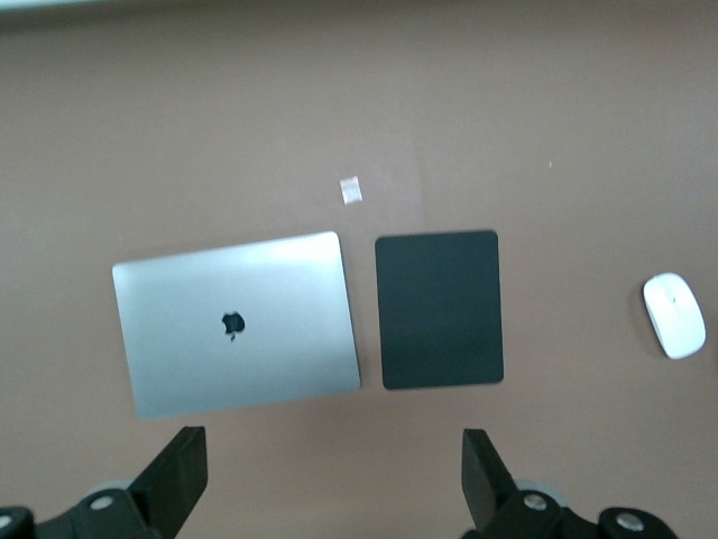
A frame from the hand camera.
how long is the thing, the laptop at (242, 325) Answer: ~303 mm.
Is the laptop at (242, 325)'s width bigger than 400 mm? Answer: No.
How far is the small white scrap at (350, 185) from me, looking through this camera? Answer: ~574 mm.
